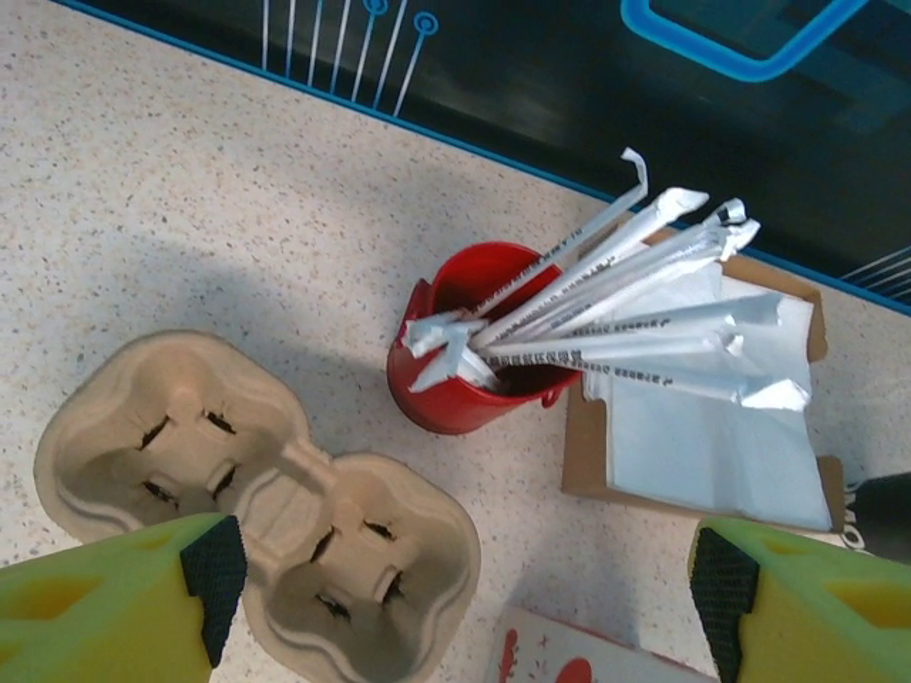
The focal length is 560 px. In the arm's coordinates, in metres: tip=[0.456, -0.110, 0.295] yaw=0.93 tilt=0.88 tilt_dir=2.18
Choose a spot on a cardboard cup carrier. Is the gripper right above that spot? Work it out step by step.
Cardboard cup carrier: pixel (255, 497)
Going straight down, the gripper lands at: (314, 541)
Offset right in the image: about -0.032 m
Offset up in the image: about 0.020 m
Image right, in the arm's axes = (cos(yaw), sin(yaw)) = (cos(0.93), sin(0.93)) = (0.598, 0.802)
Image up, in the arm's axes = (-sin(yaw), cos(yaw)) = (-0.802, 0.598)
Move = offset right * image right + offset up * image up = -0.032 * (0.598, 0.802) + 0.020 * (-0.802, 0.598) = (-0.035, -0.014) m
Target = tip + move = (0.456, -0.110) + (-0.035, -0.014) = (0.421, -0.124) m
Length of the move = sqrt((-0.035)^2 + (-0.014)^2) = 0.038 m
Lined up (within 0.02 m)? 0.038 >= 0.02, so no
